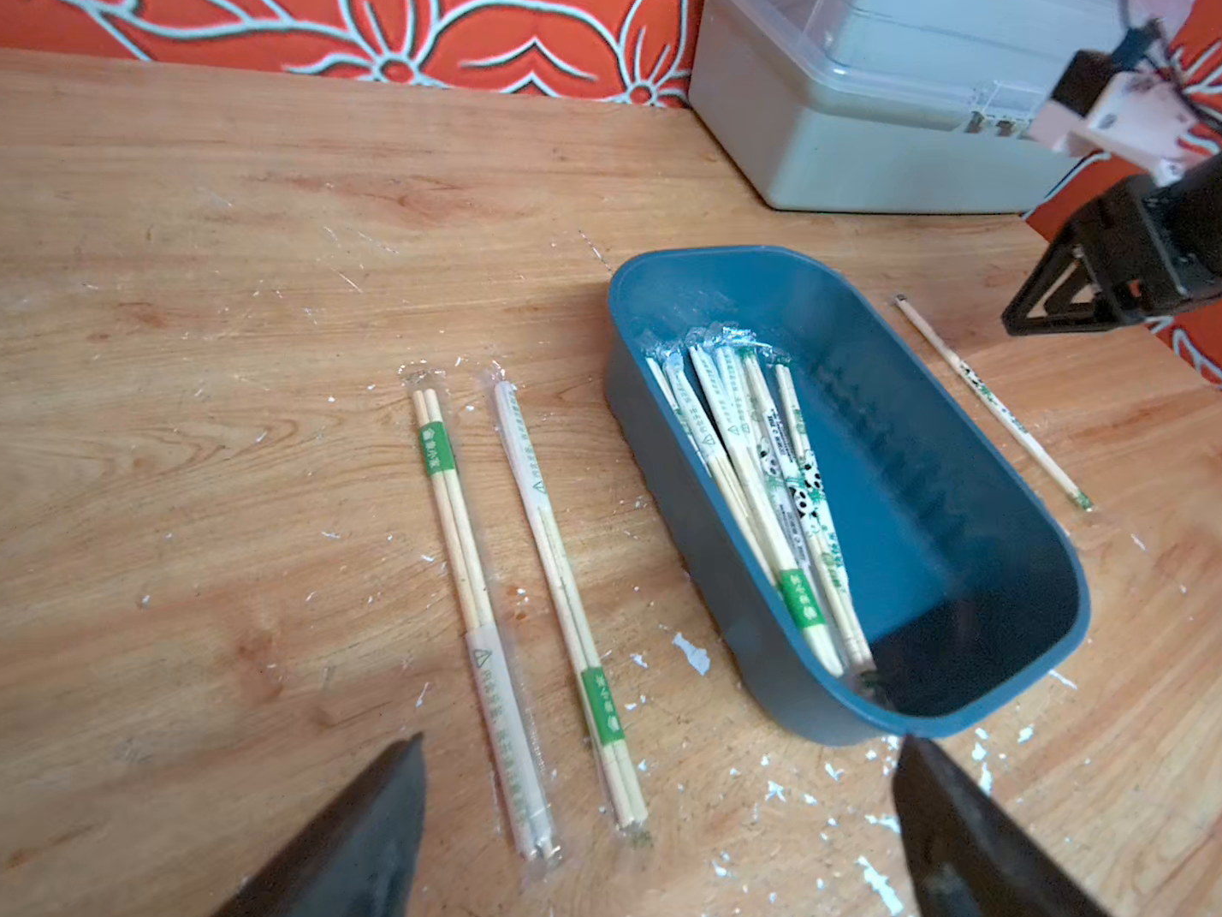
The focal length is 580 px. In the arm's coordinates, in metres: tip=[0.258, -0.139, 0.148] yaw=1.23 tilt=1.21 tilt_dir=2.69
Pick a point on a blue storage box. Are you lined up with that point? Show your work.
Blue storage box: pixel (963, 565)
Going straight down, the gripper lands at: (546, 877)
Offset right in the image: about 0.202 m
Offset up in the image: about 0.129 m
Image right, in the arm's axes = (cos(yaw), sin(yaw)) = (cos(1.23), sin(1.23)) = (0.334, 0.942)
Image up, in the arm's axes = (-sin(yaw), cos(yaw)) = (-0.942, 0.334)
Move = offset right * image right + offset up * image up = 0.202 * (0.334, 0.942) + 0.129 * (-0.942, 0.334) = (-0.054, 0.233) m
Goal = tip + move = (0.258, -0.139) + (-0.054, 0.233) = (0.204, 0.094) m
Length of the move = sqrt((-0.054)^2 + 0.233^2) = 0.239 m
Lined up (within 0.02 m)? 0.239 >= 0.02, so no
